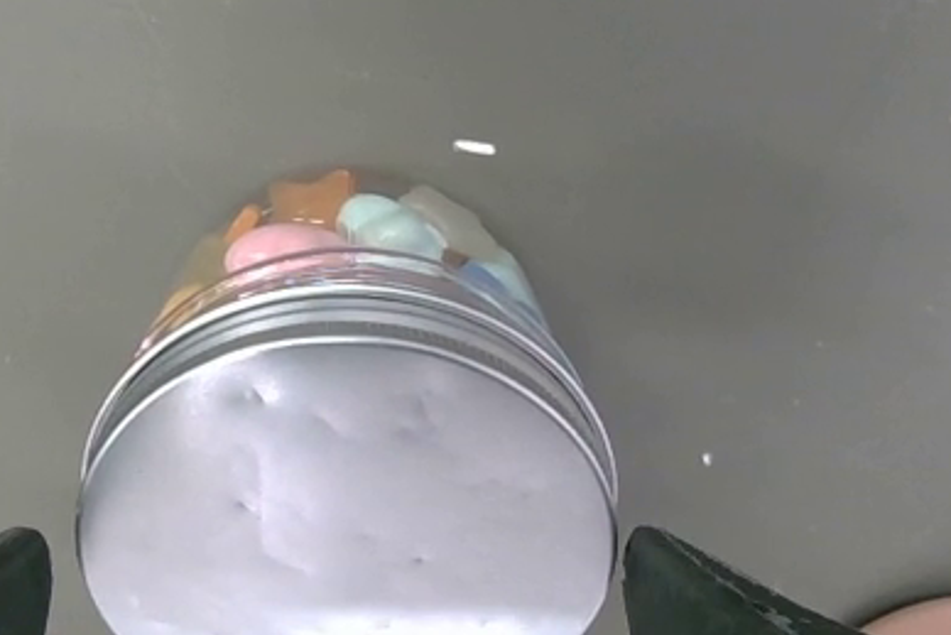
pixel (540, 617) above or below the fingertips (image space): below
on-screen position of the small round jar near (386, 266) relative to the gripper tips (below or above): above
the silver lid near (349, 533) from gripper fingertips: 0.7 cm
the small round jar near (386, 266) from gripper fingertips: 4.4 cm
